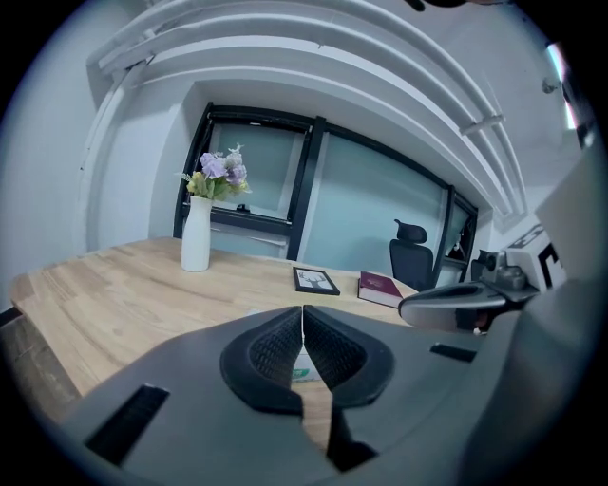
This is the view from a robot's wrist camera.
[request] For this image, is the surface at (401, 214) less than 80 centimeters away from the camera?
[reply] No.
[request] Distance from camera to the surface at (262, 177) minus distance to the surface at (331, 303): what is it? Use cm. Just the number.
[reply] 67.1
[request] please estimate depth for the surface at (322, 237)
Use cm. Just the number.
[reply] 113.1
